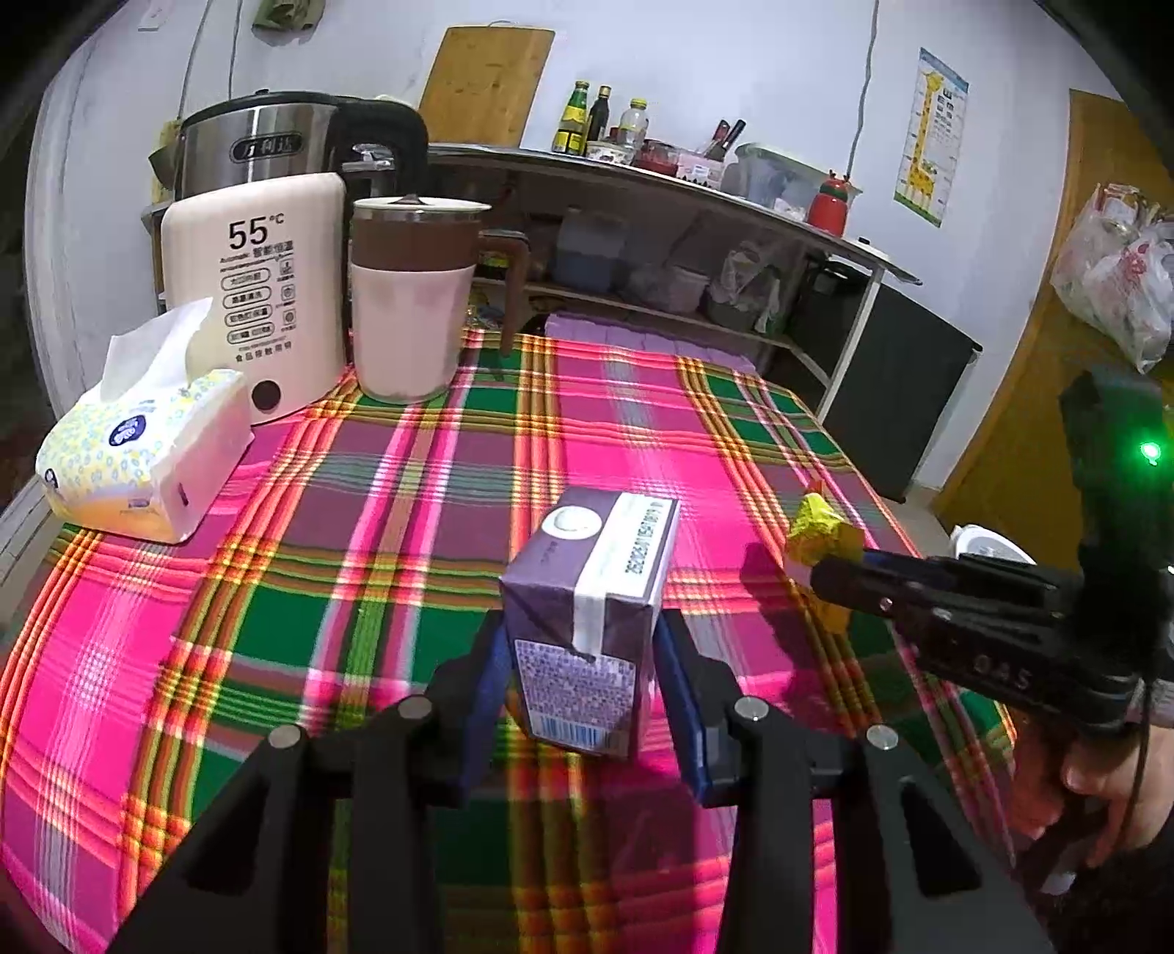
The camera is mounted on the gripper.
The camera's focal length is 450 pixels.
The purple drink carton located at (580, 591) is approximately 0.04 metres in width.
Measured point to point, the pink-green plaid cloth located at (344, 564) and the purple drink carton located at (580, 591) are 0.13 metres apart.
